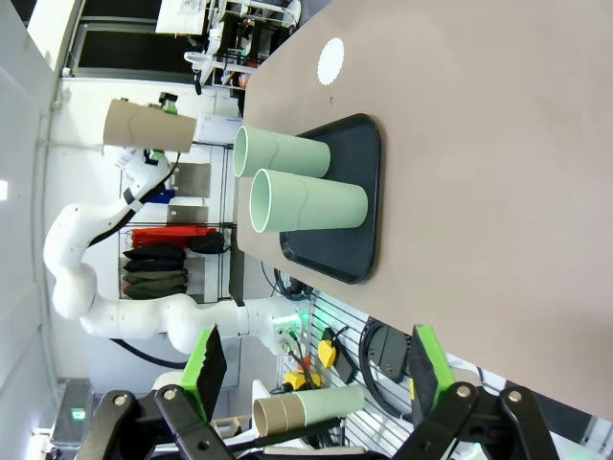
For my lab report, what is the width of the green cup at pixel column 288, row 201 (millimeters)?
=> Probably around 72 millimeters.
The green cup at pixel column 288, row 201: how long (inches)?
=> It comes to about 6.8 inches.
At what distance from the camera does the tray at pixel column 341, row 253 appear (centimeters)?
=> Around 57.4 centimeters.
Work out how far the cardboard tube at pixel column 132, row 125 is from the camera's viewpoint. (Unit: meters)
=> Depth: 0.509 meters.
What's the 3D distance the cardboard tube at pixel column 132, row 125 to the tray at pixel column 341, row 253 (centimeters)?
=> Estimated: 41.7 centimeters.
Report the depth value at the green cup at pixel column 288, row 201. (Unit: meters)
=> Depth: 0.441 meters.
